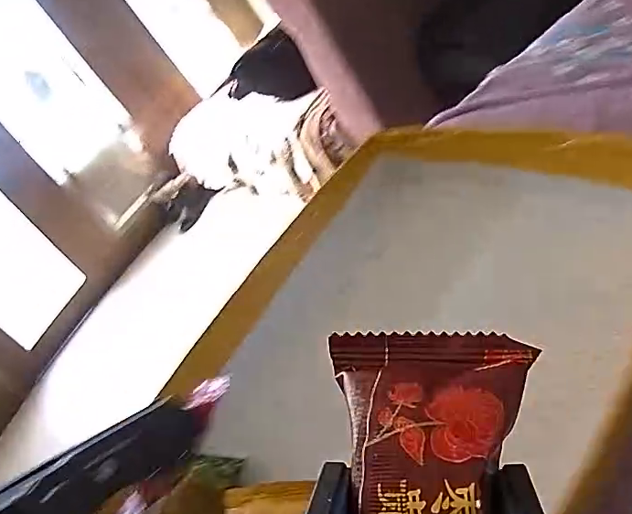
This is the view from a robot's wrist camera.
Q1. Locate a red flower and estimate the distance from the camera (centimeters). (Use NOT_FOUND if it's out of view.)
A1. <468, 422>, 10.8 centimetres

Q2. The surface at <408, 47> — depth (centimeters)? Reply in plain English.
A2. The picture puts the surface at <408, 47> at a depth of 139.1 centimetres.

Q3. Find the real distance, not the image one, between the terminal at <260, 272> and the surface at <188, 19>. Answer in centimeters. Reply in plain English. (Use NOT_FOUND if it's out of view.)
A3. NOT_FOUND

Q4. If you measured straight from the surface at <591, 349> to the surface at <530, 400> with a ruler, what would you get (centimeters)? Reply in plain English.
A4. From the surface at <591, 349> to the surface at <530, 400> it is 3.7 centimetres.

